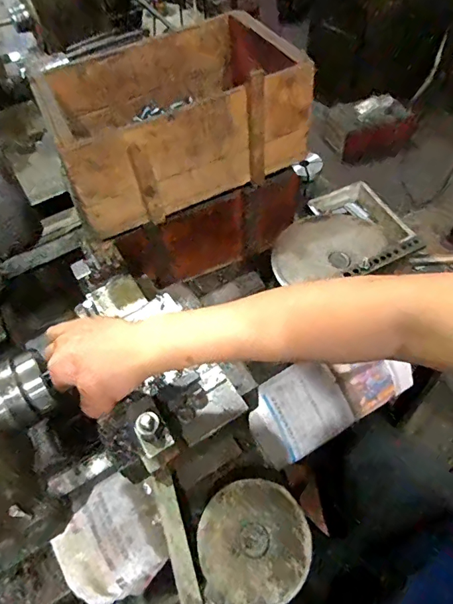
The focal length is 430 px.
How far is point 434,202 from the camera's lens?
2.203 m

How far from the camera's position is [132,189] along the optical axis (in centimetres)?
58.1

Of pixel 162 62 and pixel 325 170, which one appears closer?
pixel 162 62

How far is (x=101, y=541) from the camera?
0.541 meters

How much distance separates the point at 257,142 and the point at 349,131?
1.807 m

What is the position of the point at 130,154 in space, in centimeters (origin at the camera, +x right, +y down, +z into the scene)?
(-12.4, -18.9, 54.1)

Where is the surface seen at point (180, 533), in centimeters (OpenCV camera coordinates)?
(-4.2, 20.8, 39.3)

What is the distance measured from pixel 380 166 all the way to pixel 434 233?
0.547 metres

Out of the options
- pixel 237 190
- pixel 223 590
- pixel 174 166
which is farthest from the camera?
pixel 237 190

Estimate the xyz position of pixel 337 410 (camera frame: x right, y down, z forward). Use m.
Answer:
(0.158, 0.154, 0.620)

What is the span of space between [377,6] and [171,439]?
249.1 cm

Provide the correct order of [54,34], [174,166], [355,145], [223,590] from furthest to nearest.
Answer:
[355,145] → [54,34] → [174,166] → [223,590]

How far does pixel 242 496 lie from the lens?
41.0cm

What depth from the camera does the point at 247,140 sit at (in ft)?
1.973

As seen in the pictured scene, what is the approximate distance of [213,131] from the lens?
1.872 feet

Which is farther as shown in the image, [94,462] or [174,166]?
[174,166]

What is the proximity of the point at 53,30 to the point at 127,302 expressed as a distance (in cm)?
94.0

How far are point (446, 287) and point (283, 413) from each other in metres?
0.360

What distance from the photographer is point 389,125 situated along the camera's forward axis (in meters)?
2.174

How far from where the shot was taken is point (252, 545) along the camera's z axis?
39.1cm

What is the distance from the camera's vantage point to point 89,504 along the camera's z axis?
54.4 centimetres

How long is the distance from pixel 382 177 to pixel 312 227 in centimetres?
185.1

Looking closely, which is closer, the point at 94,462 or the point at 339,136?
the point at 94,462
